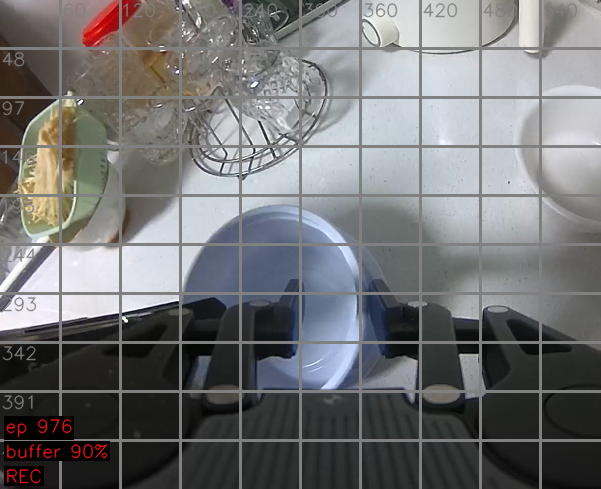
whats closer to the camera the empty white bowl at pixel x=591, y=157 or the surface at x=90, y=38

The empty white bowl at pixel x=591, y=157.

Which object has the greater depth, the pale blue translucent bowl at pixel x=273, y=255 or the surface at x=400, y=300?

The surface at x=400, y=300.

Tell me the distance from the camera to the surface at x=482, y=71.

29.0 cm.

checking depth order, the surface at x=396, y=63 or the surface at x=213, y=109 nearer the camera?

The surface at x=396, y=63.

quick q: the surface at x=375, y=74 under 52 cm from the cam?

Yes.

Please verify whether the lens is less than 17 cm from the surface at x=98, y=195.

No.

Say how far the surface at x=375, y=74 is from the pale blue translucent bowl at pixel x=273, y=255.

24.2 cm.

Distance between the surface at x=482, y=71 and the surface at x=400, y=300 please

22.9 cm.

